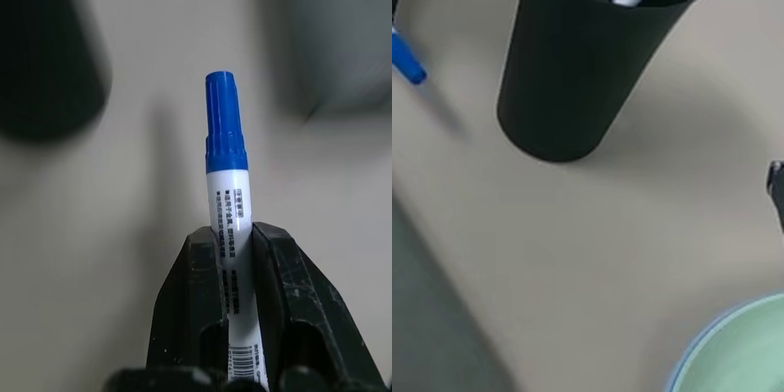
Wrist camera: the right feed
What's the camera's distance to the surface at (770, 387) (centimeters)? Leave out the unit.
31.5

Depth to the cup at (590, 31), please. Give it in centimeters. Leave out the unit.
29.4

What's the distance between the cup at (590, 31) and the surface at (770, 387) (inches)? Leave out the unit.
6.5

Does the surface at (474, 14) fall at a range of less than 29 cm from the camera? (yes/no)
no

